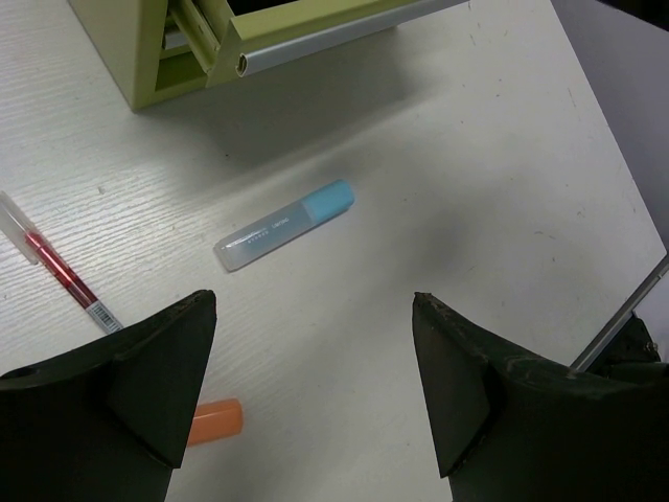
Quick one: lateral offset from the jaws to the orange cap at pixel [214, 420]? (Unit: cm) Use a full sentence.
Centering the tool tip on the orange cap at pixel [214, 420] calls for a sideways translation of 6.7 cm left.
